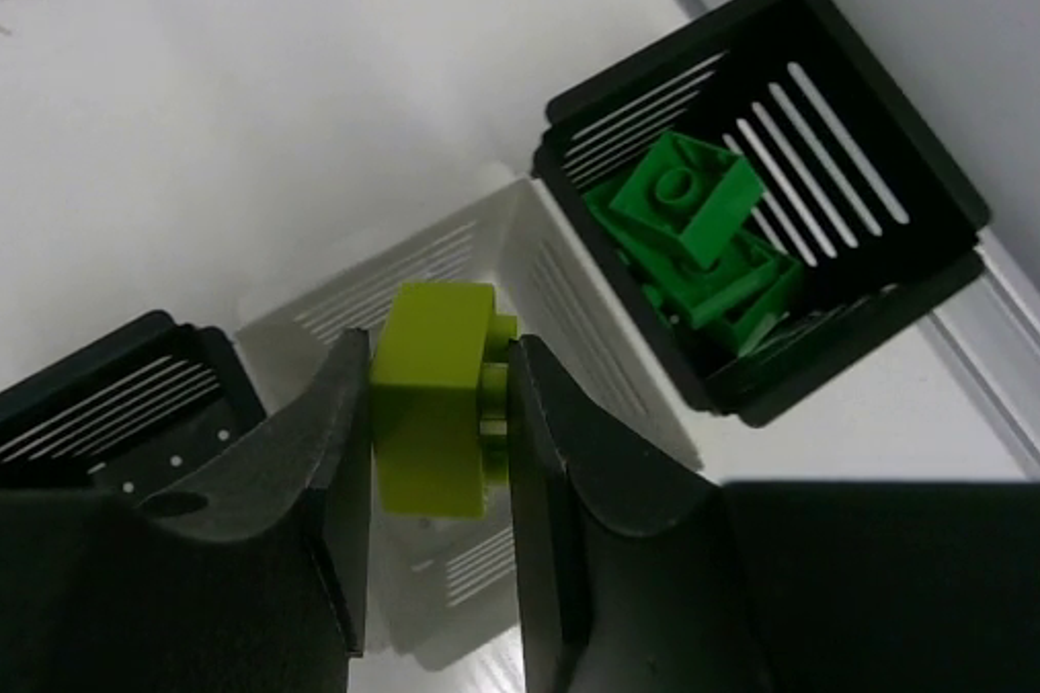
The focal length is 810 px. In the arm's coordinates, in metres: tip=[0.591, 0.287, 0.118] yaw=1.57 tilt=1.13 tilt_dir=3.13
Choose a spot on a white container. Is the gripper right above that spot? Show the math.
White container: at (597, 351)
Where the gripper would land: (442, 352)
Gap right in the image ≈ 0.041 m
Gap up in the image ≈ 0.008 m
Image right, in the arm's axes = (cos(yaw), sin(yaw)) = (cos(1.57), sin(1.57)) = (0.001, 1.000)
Image up, in the arm's axes = (-sin(yaw), cos(yaw)) = (-1.000, 0.001)
Move = gap right * image right + gap up * image up = 0.041 * (0.001, 1.000) + 0.008 * (-1.000, 0.001) = (-0.008, 0.041) m
Goal = tip + move = (0.591, 0.287) + (-0.008, 0.041) = (0.583, 0.328) m
Distance to move = sqrt((-0.008)^2 + 0.041^2) = 0.042 m
Lined up (within 0.02 m)? 0.042 >= 0.02, so no
